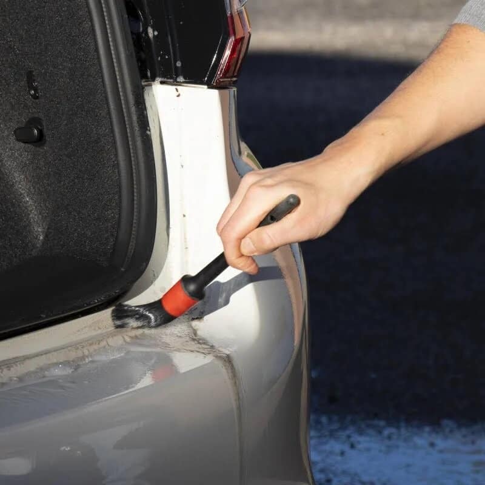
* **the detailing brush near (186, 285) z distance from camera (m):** 1.339
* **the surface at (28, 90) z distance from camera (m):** 1.550
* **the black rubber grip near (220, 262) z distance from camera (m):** 1.320
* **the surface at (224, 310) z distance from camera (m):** 1.360
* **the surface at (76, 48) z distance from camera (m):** 1.445
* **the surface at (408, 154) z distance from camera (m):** 1.246
